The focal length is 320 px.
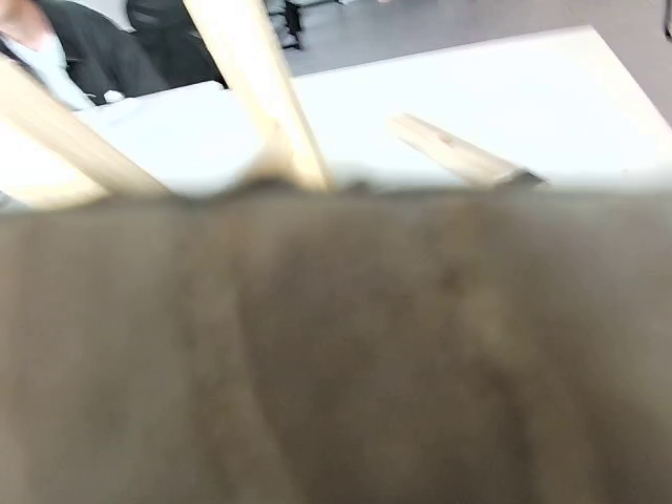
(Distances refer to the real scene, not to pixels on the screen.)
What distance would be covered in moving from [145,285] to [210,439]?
43 mm

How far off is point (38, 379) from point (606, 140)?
1.521 ft

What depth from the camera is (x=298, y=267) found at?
0.282 feet

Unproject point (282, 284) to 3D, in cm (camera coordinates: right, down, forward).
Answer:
(-1.6, 0.3, 8.3)

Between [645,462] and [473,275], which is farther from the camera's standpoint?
[473,275]

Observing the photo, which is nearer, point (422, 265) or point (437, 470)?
point (437, 470)

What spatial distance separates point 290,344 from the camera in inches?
2.89

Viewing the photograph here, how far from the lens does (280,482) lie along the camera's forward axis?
0.060m

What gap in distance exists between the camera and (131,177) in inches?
4.06

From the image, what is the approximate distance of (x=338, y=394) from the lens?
0.224 ft

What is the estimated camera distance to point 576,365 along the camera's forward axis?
67mm

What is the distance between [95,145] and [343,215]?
8.1cm

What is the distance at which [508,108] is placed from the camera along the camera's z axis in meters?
0.411

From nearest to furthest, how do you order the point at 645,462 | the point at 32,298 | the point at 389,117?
1. the point at 645,462
2. the point at 32,298
3. the point at 389,117

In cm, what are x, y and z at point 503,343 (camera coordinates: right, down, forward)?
(3.6, 1.6, 7.3)

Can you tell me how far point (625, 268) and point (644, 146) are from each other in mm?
351

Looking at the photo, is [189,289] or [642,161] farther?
[642,161]

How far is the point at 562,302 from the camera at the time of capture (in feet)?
0.255

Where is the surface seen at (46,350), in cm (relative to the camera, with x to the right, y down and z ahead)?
(-6.6, 1.7, 7.0)

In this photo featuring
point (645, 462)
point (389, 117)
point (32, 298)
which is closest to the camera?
point (645, 462)

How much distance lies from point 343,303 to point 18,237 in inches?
3.37

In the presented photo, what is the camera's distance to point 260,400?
67 millimetres

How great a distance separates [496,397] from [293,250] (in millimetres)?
60
